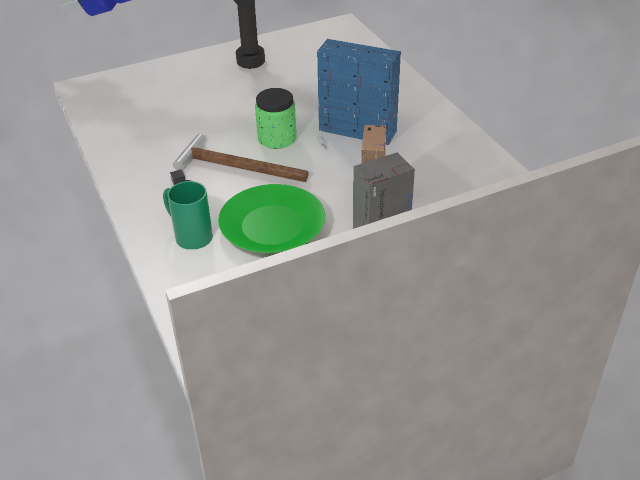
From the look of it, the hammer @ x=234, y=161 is 173 centimetres from the camera.
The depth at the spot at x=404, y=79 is 201 centimetres.
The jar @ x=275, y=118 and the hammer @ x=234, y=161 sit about 13 centimetres from each other.
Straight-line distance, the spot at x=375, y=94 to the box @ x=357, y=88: 4 centimetres.
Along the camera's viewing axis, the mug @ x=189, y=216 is 150 centimetres out.
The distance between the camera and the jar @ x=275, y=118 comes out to 174 centimetres.
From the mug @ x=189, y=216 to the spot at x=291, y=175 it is 28 centimetres.
